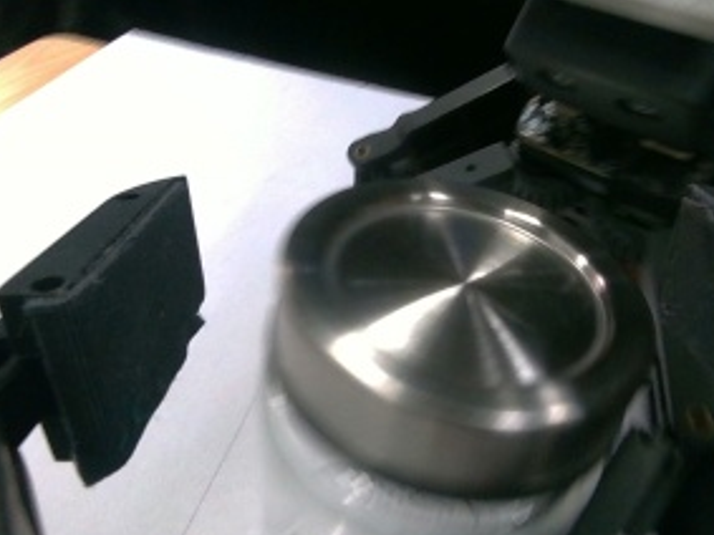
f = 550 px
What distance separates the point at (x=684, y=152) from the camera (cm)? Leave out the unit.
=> 11.8
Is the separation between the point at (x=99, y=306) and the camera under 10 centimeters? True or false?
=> true
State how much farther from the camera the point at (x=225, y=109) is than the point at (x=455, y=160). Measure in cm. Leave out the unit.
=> 31.3
